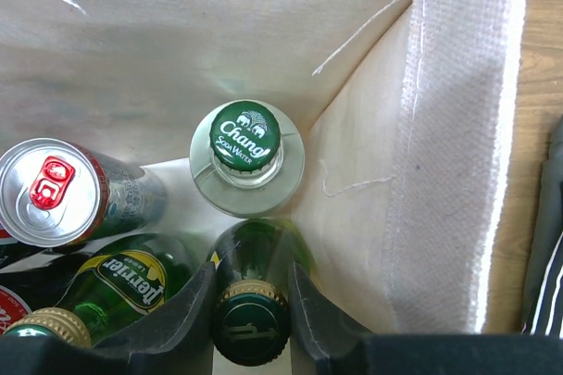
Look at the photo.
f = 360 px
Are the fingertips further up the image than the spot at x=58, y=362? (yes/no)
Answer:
Yes.
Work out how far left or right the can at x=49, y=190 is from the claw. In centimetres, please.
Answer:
For the can at x=49, y=190: 9.6 centimetres to the left.
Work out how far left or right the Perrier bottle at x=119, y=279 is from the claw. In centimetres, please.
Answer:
For the Perrier bottle at x=119, y=279: 6.6 centimetres to the left.
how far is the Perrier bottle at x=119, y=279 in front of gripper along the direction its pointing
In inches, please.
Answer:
I'd say 0.4 inches.
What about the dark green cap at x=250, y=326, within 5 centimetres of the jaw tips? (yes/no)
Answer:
Yes.
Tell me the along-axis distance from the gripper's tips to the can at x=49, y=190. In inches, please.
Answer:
Roughly 1.6 inches ahead of the tips.
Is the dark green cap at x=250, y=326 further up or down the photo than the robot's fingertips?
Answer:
In the photo, the dark green cap at x=250, y=326 appears further down.
